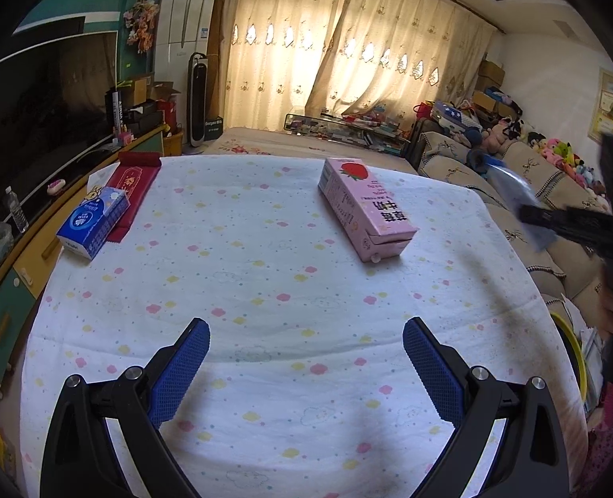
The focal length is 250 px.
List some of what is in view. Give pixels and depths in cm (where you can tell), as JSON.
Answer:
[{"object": "red packet", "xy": [132, 185], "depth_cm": 22.5}, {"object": "wrapper", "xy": [516, 192]}, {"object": "blue tissue pack", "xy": [94, 220], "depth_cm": 16.2}, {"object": "pink strawberry milk carton", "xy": [363, 206], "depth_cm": 21.8}, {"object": "sofa", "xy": [544, 200]}, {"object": "dotted tablecloth", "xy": [242, 288], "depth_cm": 17.8}]

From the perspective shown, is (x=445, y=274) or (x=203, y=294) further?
(x=445, y=274)

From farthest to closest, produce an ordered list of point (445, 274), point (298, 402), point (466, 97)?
point (466, 97), point (445, 274), point (298, 402)

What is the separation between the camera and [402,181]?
0.330 meters

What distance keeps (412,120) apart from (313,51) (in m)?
1.314

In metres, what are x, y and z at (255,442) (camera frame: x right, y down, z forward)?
(-0.028, 0.106, 0.102)

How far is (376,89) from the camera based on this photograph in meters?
2.162

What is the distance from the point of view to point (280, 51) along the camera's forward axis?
191.3 cm

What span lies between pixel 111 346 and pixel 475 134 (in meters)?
2.550

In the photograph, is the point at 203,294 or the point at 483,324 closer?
the point at 203,294

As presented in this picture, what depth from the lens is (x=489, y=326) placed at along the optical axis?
0.616ft

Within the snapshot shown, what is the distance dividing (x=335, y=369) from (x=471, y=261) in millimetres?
229

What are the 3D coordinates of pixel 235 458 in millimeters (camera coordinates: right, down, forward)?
(-38, 113, 92)

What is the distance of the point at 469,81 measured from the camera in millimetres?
1820

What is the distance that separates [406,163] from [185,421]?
2461mm

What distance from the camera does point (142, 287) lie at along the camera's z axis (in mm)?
158

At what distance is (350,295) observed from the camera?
191mm

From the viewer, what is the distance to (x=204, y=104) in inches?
72.08
